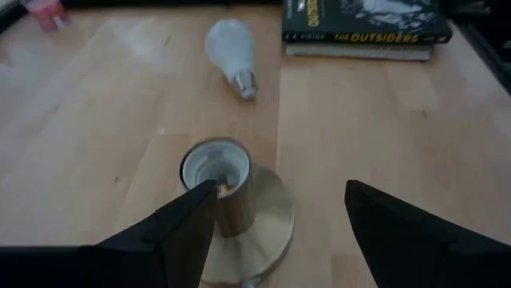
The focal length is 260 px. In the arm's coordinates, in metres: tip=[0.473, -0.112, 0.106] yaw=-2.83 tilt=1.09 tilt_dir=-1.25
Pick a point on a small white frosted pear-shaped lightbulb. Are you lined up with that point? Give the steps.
Small white frosted pear-shaped lightbulb: at (229, 38)
Going straight down, the gripper lands at: (275, 257)
Error right in the image ≈ -0.042 m
Error up in the image ≈ 0.227 m
Image right, in the arm's axes = (cos(yaw), sin(yaw)) = (cos(-2.83), sin(-2.83)) = (-0.952, -0.307)
Image up, in the arm's axes = (-sin(yaw), cos(yaw)) = (0.307, -0.952)
Move = error right × image right + error up × image up = -0.042 × (-0.952, -0.307) + 0.227 × (0.307, -0.952) = (0.110, -0.203) m
New position = tip + move = (0.473, -0.112) + (0.110, -0.203) = (0.583, -0.315) m
Distance to move = √(0.110² + (-0.203)²) = 0.231 m
Lined up (within 0.02 m)? 0.231 ≥ 0.02, so no
